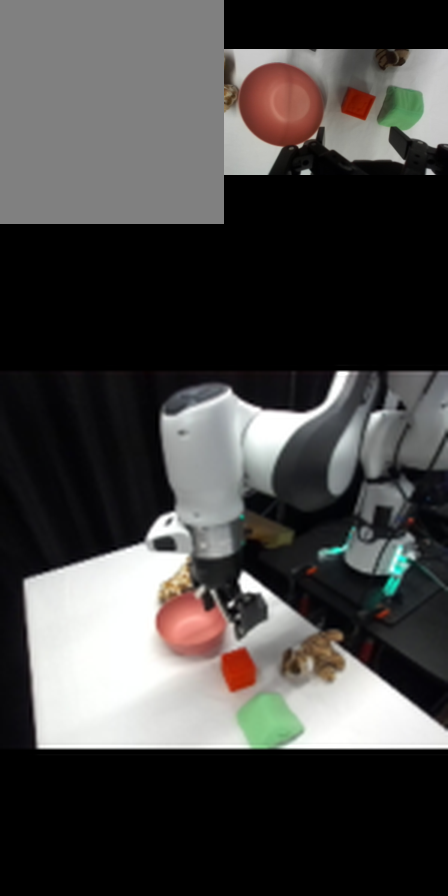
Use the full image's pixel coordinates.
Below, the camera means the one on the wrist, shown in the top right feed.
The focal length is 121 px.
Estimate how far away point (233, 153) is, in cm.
34.6
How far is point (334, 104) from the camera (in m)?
0.306
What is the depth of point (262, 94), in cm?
28.4
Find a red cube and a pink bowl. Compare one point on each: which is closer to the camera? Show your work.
Red cube: at (358, 103), depth ≈ 25.6 cm
Pink bowl: at (280, 104), depth ≈ 30.5 cm
Comparison: 25.6 < 30.5
Answer: red cube
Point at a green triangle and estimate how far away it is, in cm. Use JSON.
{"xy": [401, 107], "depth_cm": 25.4}
